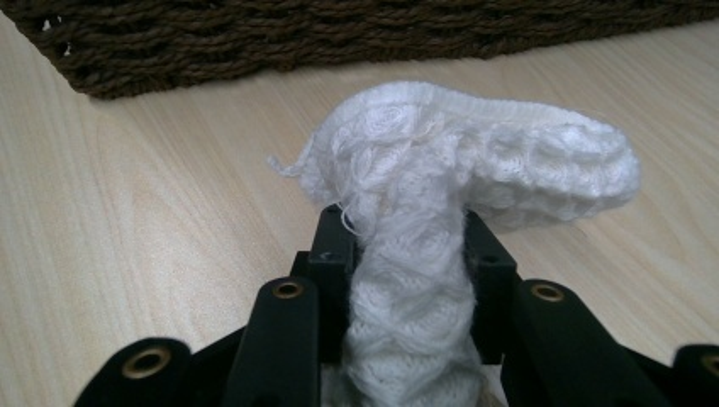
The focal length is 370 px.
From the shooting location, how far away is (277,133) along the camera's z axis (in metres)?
0.163

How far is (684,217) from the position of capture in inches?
6.16

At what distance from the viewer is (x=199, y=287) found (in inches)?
5.26

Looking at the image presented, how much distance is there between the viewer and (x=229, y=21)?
152 mm

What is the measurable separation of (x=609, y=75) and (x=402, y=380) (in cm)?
19.9

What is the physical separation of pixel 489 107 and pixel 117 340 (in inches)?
5.49

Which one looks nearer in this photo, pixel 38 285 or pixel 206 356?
pixel 206 356

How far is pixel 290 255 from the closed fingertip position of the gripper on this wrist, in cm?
4.7

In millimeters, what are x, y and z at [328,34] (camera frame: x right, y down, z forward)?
(-13, -73, 158)

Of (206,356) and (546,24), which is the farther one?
(546,24)

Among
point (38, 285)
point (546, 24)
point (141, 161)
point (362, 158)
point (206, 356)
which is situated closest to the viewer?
point (206, 356)

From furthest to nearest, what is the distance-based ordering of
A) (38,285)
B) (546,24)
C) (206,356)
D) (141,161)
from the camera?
(546,24) → (141,161) → (38,285) → (206,356)

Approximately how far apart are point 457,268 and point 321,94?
0.412ft

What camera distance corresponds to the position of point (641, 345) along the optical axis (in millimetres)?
133

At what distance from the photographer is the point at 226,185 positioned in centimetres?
15.1

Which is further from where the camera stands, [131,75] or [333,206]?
[131,75]

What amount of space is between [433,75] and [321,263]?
0.141 m

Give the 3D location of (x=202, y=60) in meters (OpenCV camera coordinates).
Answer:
(-0.069, -0.063, 0.161)

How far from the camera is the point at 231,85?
0.567 ft

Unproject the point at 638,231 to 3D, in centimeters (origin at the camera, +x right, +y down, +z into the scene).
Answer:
(11.7, 1.2, 15.3)

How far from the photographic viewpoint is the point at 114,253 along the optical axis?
13.7cm

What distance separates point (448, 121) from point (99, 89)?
15.6 cm

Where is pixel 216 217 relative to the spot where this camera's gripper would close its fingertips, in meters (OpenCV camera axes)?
(-0.065, -0.001, 0.033)

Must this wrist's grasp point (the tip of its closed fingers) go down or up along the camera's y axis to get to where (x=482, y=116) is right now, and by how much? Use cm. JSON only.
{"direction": "up", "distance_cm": 2.8}

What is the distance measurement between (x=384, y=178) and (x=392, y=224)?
0.011m

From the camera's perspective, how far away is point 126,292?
5.18 inches

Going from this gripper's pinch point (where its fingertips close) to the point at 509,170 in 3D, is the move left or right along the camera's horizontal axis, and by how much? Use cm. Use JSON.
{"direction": "right", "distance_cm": 2.6}
